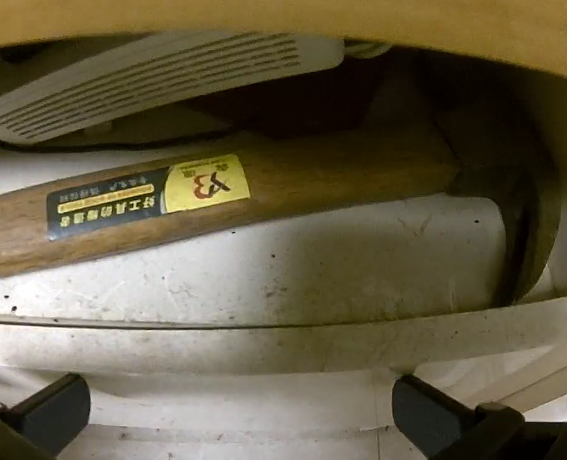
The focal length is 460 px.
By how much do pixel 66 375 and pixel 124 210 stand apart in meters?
0.047

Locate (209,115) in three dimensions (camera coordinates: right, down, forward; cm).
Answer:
(-2.2, -3.5, 14.1)

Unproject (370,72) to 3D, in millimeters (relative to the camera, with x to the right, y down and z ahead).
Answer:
(29, -53, 149)

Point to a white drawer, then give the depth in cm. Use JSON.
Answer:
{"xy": [179, 335], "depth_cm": 12.1}

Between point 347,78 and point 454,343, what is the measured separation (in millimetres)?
88

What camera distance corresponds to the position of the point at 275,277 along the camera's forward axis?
135 millimetres

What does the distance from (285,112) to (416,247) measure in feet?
0.191

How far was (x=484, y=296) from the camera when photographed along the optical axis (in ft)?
0.466

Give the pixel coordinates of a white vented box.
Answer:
(149,85)

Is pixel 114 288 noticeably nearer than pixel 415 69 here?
Yes

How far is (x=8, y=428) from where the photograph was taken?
0.070 metres

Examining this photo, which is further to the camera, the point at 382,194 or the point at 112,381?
the point at 382,194

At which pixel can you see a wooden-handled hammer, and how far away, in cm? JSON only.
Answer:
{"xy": [116, 222], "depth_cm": 11.9}

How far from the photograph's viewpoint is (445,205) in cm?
15.1

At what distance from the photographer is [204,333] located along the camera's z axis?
0.122 meters

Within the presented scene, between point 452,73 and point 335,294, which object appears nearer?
point 335,294

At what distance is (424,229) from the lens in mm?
147

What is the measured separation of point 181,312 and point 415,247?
7.4 cm

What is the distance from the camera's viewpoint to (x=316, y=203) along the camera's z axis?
5.30 inches

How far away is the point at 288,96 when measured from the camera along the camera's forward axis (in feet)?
0.463
